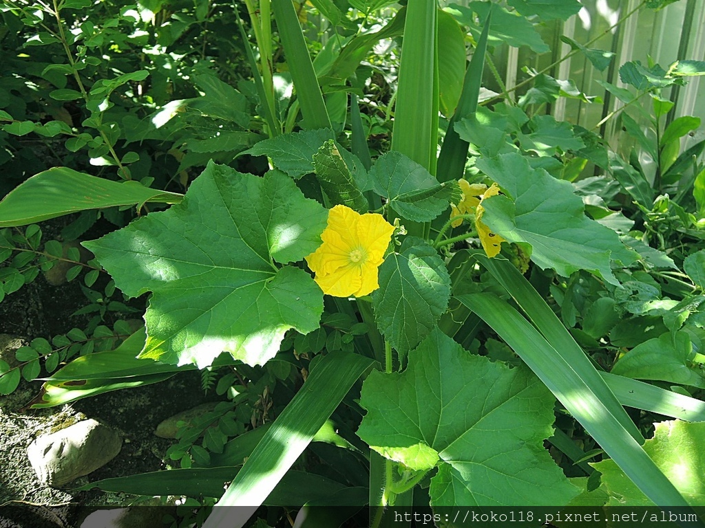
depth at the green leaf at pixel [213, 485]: 36.5 in
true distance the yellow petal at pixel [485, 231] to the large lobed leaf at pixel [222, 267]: 10.8 in
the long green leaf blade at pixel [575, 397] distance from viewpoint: 28.5 in
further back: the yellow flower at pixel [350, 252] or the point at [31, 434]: the point at [31, 434]
